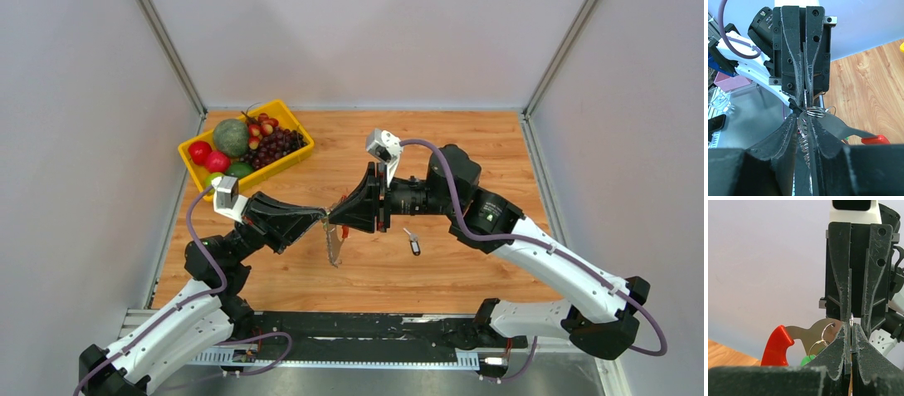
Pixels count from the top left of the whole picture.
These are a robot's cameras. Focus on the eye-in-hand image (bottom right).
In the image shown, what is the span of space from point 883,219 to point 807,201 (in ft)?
1.912

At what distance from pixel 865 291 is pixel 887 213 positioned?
15.4 cm

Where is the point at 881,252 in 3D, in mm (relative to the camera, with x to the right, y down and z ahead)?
(72, -44, 196)

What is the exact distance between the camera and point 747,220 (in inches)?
33.57

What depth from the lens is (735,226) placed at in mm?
866

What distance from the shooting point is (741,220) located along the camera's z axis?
858mm

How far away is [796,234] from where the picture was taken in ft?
2.699

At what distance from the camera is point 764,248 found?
0.856 meters

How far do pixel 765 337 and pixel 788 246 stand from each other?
370 millimetres

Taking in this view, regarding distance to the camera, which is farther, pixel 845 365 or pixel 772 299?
pixel 772 299

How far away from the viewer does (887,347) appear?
52.6 centimetres

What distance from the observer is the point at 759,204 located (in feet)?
2.736

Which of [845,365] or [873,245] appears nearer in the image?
[845,365]

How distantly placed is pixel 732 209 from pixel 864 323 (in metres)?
0.828

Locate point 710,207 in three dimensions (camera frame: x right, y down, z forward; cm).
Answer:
(-33.8, -33.2, 87.3)

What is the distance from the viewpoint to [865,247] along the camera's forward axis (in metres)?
0.215

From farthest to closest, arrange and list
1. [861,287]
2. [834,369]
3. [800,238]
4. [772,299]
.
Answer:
[772,299] > [800,238] > [861,287] > [834,369]
